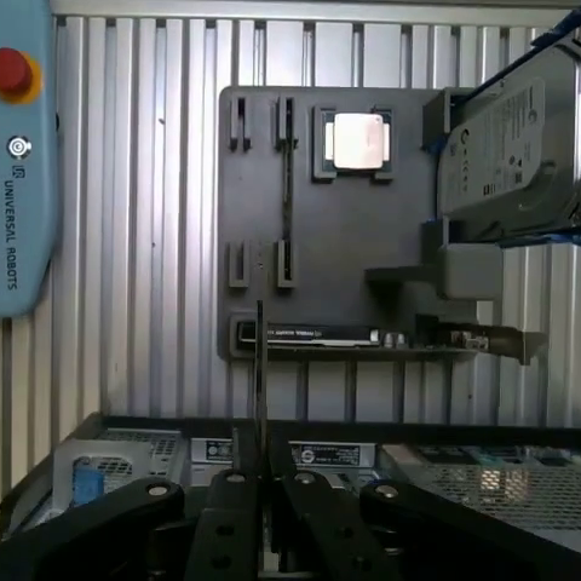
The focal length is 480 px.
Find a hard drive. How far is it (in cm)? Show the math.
Location: (512, 178)
Edges: (511, 70), (518, 236)
Apparent span = sqrt((518 - 511)**2 + (236 - 70)**2) = 166 px
Actual span ~ 10.0 cm
Depth = focal length * actual span / apparent span = 480 * 10.0 / 166 = 28.9 cm
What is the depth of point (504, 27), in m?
0.385
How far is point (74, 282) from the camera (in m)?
0.381
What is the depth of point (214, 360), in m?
0.385
